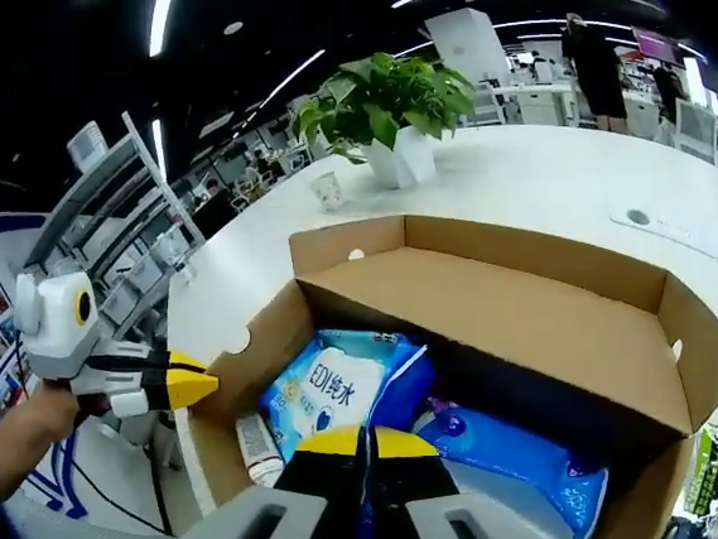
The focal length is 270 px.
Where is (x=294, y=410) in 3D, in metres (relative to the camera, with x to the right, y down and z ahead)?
(-0.050, 0.106, 0.178)

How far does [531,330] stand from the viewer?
11.8 centimetres

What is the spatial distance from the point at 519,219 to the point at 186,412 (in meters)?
0.554

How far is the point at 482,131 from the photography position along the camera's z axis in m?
0.767

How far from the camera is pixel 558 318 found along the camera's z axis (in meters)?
0.126

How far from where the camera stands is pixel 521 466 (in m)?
0.081

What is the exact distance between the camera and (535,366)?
89mm

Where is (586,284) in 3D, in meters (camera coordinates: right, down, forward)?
(0.197, 0.006, 0.170)

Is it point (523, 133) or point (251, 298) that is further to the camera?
point (523, 133)

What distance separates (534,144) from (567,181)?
262 mm

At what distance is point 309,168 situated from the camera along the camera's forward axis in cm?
151.0

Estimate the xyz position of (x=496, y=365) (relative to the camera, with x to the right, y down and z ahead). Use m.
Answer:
(0.062, 0.042, 0.104)

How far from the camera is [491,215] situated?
34.9 cm

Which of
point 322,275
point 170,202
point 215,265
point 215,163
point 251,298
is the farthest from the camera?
point 215,163

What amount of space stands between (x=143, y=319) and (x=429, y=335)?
10.656 feet

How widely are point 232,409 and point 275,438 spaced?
0.182ft

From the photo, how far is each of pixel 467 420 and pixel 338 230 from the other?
20.5cm

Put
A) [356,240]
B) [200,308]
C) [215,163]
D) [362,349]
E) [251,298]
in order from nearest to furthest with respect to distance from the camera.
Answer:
[362,349]
[356,240]
[251,298]
[200,308]
[215,163]

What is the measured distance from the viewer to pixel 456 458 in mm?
99

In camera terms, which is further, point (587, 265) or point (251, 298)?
point (251, 298)

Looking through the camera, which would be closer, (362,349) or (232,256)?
(362,349)

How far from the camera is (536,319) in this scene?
0.419 feet

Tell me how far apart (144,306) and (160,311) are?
82.2cm
